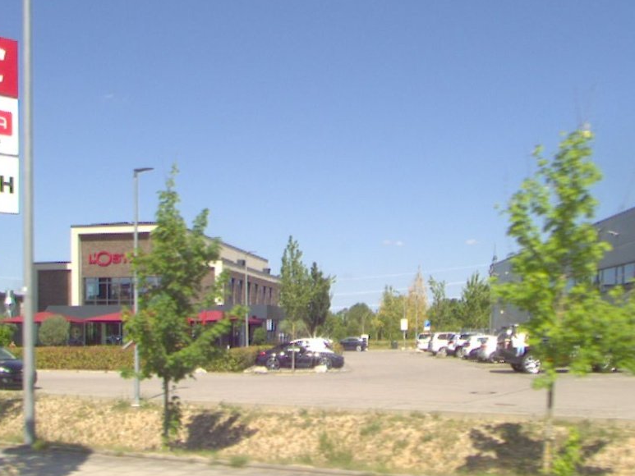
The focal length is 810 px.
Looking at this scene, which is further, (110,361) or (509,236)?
(110,361)

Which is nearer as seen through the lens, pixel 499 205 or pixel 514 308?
pixel 514 308

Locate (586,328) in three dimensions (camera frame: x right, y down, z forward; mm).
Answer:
(3661, 1209, 11120)

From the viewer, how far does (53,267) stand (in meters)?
59.8

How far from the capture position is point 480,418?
653 inches

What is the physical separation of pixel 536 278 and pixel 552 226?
76 cm

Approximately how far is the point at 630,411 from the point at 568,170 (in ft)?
26.1

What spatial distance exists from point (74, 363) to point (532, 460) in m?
30.6

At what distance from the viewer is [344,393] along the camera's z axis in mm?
23427

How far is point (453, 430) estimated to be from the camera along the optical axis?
1584cm

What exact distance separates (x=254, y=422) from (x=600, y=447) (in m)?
7.50

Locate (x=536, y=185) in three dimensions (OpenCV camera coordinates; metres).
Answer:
(3.06, -0.68, 11.69)

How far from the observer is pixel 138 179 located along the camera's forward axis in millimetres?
21325

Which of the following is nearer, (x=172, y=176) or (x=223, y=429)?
(x=172, y=176)

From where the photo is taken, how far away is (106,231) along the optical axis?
194 feet

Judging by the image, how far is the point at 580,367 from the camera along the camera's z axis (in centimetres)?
1080

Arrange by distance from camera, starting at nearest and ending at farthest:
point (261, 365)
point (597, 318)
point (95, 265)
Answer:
point (597, 318)
point (261, 365)
point (95, 265)

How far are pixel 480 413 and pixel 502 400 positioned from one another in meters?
3.34

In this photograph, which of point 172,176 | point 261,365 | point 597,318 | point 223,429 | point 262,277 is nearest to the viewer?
point 597,318

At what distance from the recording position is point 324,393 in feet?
77.0

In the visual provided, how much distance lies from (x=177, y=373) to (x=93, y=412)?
23.8 ft

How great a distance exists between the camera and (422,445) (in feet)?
50.8

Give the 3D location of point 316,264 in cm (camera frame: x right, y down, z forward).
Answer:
(-7, 176, 5417)
